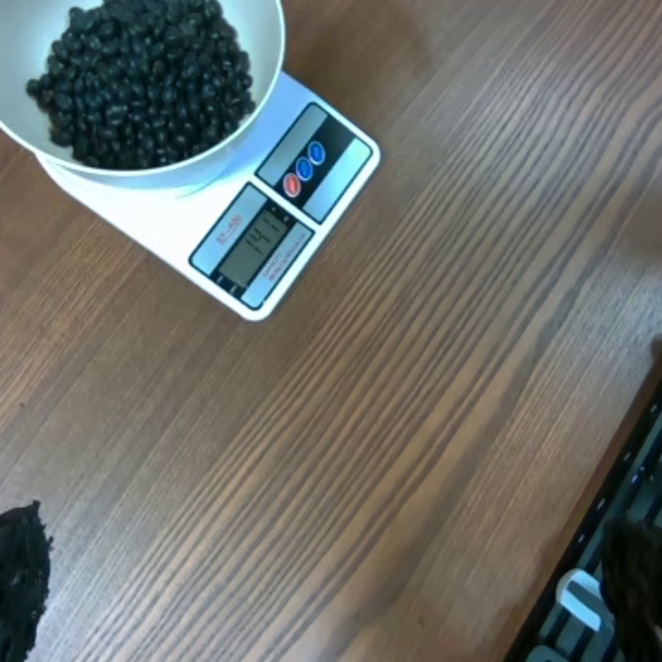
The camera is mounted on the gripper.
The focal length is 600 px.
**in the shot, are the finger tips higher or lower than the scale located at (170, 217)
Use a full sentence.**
The finger tips are lower in the shot.

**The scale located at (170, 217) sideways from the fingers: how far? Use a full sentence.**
The lateral shift required before the jaws line up with the scale located at (170, 217) is 10.7 centimetres to the left.

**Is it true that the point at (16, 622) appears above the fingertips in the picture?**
No.

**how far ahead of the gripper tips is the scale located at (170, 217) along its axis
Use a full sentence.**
Along the gripper's pointing direction, the scale located at (170, 217) lies ahead of the fingertips by 30.1 centimetres.

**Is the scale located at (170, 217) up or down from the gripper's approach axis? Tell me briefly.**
Shift down.

